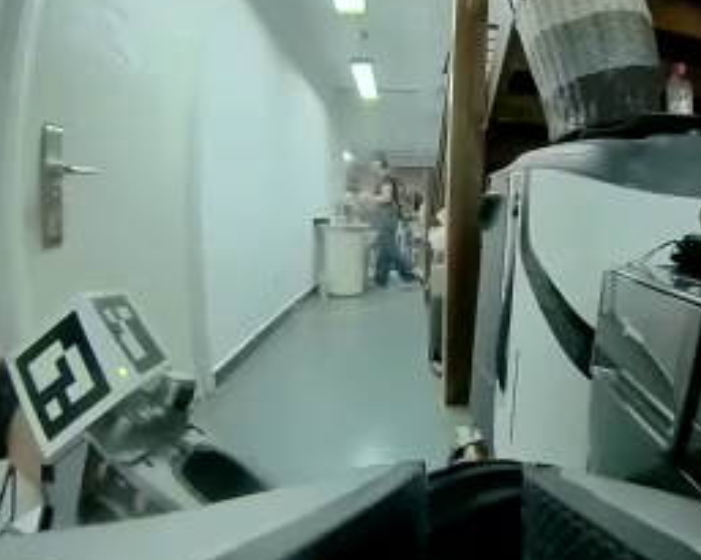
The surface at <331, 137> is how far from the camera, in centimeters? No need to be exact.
412 centimeters.
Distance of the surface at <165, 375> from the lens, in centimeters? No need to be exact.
27 centimeters.
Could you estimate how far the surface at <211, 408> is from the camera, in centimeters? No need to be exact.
192 centimeters.
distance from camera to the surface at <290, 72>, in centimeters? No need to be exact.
312 centimeters.
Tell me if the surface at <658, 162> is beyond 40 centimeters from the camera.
Yes.
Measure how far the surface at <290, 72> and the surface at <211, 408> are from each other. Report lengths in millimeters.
2496 millimeters.
